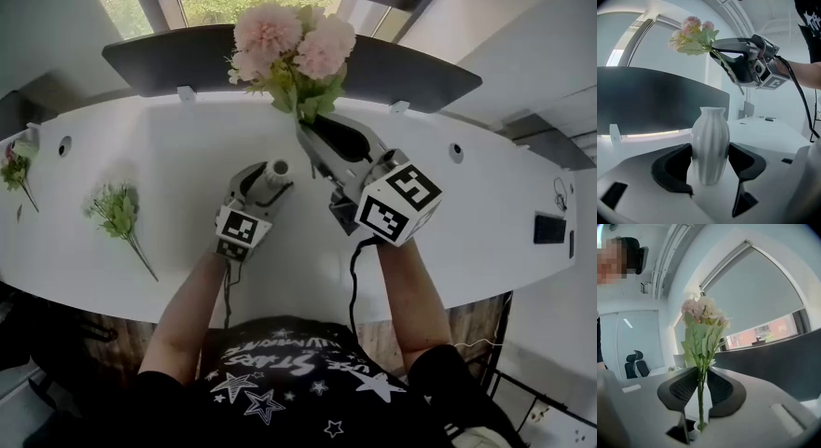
sensor-to-spot at pixel (694, 367) distance (centimetres)	10.1
the spot at pixel (694, 367) to the spot at pixel (658, 361) straight line (centimetres)	180.9
distance between the spot at pixel (746, 323) and the spot at pixel (652, 315) (centimetres)	214.5
camera range to the spot at pixel (663, 316) (centimetres)	159.3
the spot at pixel (658, 361) depth (from camera) (centimetres)	131.4
the spot at pixel (652, 315) distance to camera (centimetres)	142.3
camera range to the spot at pixel (684, 284) (centimetres)	64.9
sensor-to-spot at pixel (730, 351) distance (centimetres)	25.4
